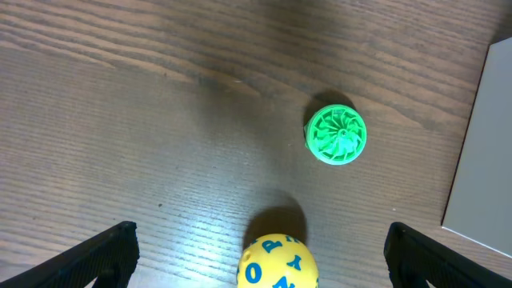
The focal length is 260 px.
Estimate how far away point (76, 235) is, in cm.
23.5
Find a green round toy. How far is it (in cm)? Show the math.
Location: (334, 129)
Endpoints: (315, 113), (358, 156)
Apparent size = √((358 - 315)² + (156 - 113)²) = 61 px
Real size ≈ 5.2 cm
Depth = focal length × real size / apparent size = 260 × 5.2 / 61 = 22.2 cm
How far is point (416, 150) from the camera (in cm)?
25.2
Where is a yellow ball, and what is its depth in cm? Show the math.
Location: (276, 264)
Endpoints: (239, 260), (314, 260)
Apparent size = 314 - 239 = 75 px
Real size ≈ 5.9 cm
Depth = focal length × real size / apparent size = 260 × 5.9 / 75 = 20.5 cm
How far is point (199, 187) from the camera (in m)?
0.241
